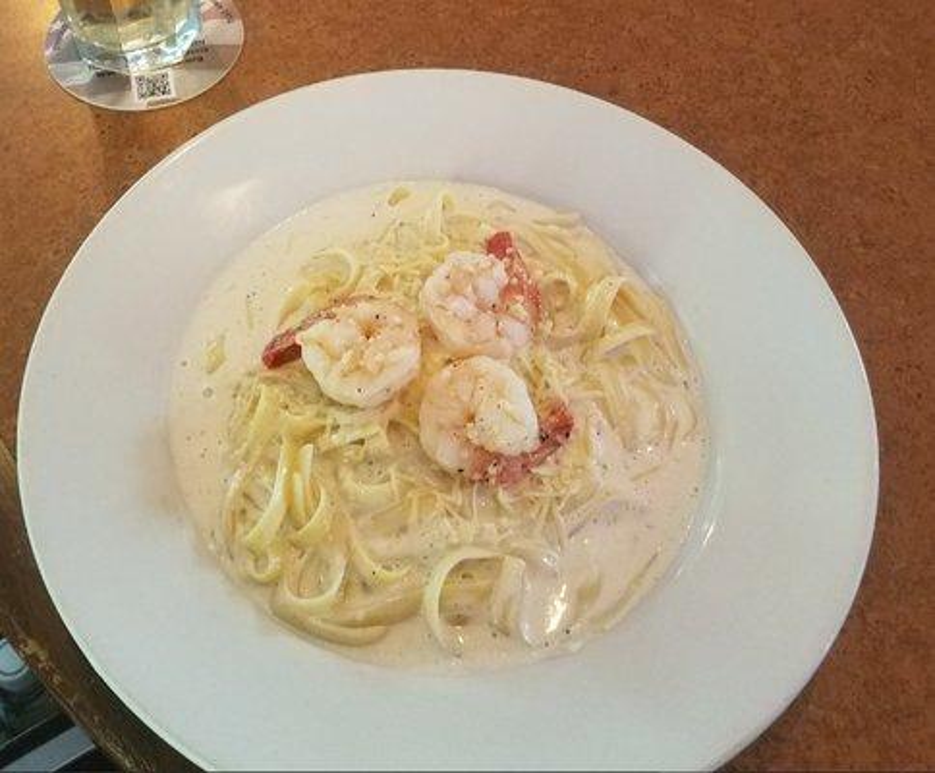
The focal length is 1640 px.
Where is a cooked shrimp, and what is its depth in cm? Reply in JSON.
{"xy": [354, 350], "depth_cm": 54.9}
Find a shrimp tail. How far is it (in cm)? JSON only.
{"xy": [290, 335], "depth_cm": 56.9}
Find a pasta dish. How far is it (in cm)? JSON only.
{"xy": [439, 426], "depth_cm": 54.3}
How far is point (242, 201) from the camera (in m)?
0.601
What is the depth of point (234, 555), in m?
0.532
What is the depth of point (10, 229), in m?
0.631
